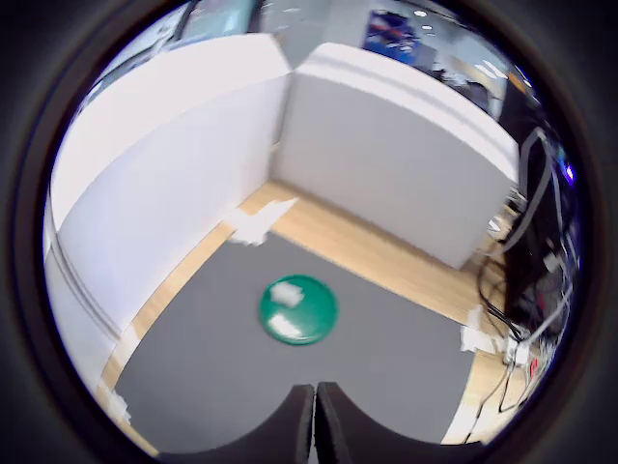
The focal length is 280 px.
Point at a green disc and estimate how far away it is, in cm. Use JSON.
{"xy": [303, 324], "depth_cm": 28.7}
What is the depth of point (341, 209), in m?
0.426
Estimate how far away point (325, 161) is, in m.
0.383
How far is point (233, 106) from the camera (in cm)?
25.4
